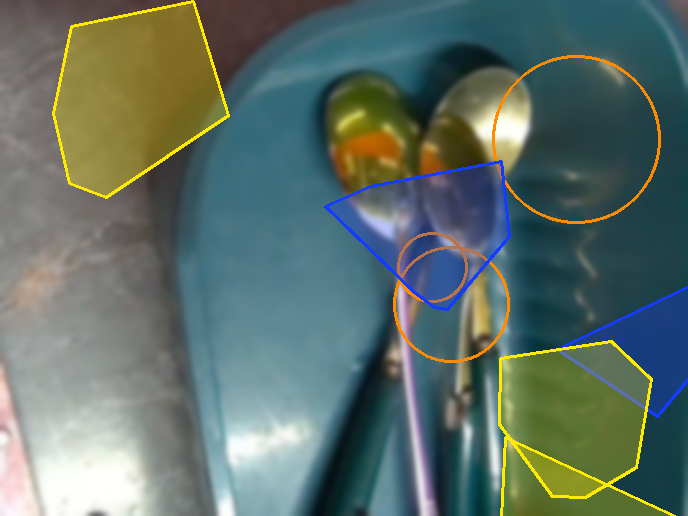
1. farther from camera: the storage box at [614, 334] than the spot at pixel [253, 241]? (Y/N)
Y
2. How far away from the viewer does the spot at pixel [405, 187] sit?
about 8.8 in
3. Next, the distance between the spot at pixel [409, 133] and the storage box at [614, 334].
about 4.0 in
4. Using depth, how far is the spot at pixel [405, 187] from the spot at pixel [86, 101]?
about 4.4 in
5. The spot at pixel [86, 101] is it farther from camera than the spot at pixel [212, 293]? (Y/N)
N
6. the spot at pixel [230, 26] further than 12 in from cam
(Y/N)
N
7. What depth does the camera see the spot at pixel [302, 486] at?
about 9.7 in
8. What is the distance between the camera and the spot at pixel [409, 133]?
about 8.8 in
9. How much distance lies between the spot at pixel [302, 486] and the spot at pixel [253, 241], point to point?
about 3.8 in
